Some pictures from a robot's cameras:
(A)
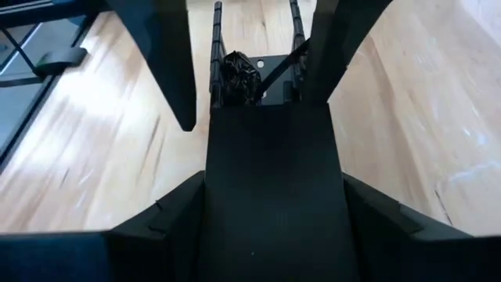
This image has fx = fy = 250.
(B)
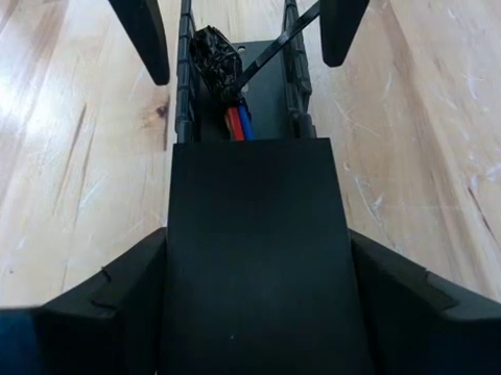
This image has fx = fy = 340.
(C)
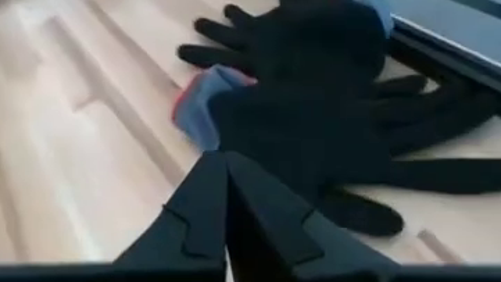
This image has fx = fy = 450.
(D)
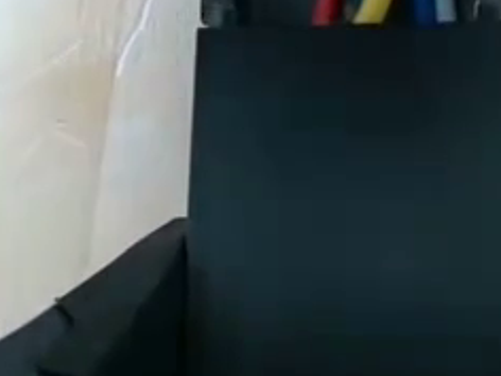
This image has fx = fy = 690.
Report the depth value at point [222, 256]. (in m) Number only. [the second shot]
0.086
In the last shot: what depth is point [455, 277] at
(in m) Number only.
0.086
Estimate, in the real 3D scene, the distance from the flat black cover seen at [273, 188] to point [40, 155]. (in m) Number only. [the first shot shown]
0.225
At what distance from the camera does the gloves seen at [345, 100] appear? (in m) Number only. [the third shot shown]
0.305
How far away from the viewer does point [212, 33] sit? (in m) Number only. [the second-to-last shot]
0.395
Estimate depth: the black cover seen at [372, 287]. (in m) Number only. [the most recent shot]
0.087
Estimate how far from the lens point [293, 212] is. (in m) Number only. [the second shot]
0.093
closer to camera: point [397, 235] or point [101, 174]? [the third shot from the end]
point [397, 235]
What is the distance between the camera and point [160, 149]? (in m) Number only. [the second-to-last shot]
0.342
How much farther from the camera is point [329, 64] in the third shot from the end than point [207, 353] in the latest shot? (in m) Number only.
0.027
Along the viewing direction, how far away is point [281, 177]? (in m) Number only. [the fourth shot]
0.092
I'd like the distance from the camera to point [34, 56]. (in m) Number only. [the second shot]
0.224
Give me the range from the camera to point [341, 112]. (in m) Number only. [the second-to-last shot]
0.301
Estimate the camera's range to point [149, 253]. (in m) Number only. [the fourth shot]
0.090
